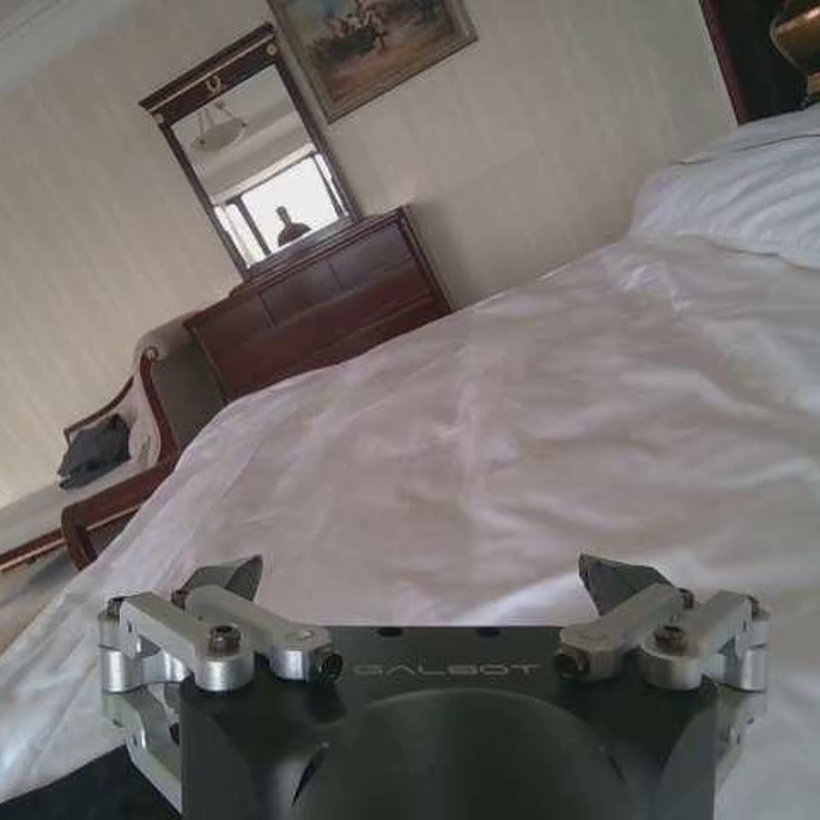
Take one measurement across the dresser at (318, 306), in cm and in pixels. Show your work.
Real size ~ 112.7 cm
Opposite edges: (207, 358), (424, 258)
Size in the image = sqrt((424 - 207)**2 + (358 - 258)**2) = 239 px
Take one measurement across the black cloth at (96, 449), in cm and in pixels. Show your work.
Real size ~ 39.4 cm
Opposite edges: (58, 470), (128, 434)
Size in the image = sqrt((128 - 58)**2 + (470 - 434)**2) = 79 px
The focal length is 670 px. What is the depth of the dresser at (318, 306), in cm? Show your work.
Distance = focal length * real size / size in the image = 670 * 112.7 / 239 = 315.9 cm
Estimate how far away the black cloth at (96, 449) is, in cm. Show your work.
Distance = focal length * real size / size in the image = 670 * 39.4 / 79 = 334.2 cm
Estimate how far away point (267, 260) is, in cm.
343.7
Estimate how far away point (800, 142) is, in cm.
93.1
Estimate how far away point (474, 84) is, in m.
3.15
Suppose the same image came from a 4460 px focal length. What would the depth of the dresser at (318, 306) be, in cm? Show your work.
Distance = focal length * real size / size in the image = 4460 * 112.7 / 239 = 2103.1 cm
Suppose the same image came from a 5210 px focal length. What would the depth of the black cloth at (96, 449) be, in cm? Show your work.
Distance = focal length * real size / size in the image = 5210 * 39.4 / 79 = 2598.4 cm
